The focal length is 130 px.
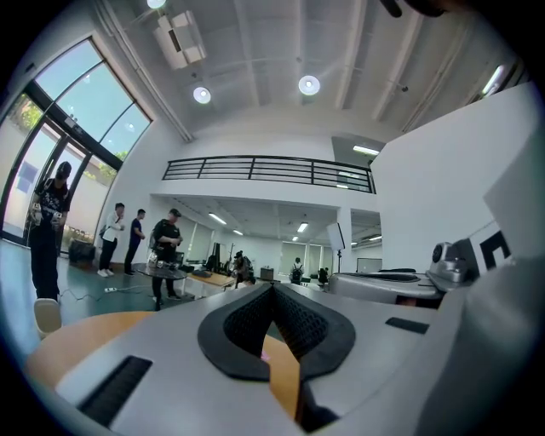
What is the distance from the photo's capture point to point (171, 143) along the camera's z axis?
3.320m

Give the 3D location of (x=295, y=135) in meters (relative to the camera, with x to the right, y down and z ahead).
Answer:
(0.692, -2.511, 3.383)

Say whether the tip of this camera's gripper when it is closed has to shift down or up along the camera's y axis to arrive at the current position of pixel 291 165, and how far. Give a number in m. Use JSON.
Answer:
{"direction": "up", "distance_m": 1.390}

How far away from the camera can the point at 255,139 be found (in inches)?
136.43

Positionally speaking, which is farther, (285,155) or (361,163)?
(361,163)

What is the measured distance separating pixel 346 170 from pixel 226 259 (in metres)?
6.928

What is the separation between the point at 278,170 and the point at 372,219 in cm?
293.7

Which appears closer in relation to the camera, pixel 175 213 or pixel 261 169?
pixel 175 213

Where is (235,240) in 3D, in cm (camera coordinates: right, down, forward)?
(-202.4, 113.5, 699.3)

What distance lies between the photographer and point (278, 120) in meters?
3.332

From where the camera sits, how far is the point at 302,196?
2.530 meters

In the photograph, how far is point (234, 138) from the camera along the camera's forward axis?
11.685ft

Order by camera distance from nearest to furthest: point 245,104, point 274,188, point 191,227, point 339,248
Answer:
point 339,248, point 274,188, point 245,104, point 191,227

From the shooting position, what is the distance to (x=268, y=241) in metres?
6.911

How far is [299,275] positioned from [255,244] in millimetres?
3460

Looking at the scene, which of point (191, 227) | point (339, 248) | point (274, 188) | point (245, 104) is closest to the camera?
point (339, 248)

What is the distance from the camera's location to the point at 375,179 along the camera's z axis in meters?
2.520

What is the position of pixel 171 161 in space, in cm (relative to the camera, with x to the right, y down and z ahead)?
(-327.8, -193.8, 337.5)

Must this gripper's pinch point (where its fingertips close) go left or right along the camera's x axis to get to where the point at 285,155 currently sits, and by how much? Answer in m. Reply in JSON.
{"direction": "right", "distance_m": 0.364}

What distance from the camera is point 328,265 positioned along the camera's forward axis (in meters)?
6.110

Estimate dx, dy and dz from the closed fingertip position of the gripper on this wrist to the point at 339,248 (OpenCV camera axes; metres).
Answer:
(0.962, 0.348, 1.591)

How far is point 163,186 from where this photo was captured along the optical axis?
3011mm

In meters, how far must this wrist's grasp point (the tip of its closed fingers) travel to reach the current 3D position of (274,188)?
2.620

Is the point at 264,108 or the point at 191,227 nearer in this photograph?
the point at 264,108

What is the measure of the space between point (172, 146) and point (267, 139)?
3266mm

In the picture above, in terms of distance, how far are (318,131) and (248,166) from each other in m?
2.355

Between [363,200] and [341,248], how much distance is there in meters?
1.475
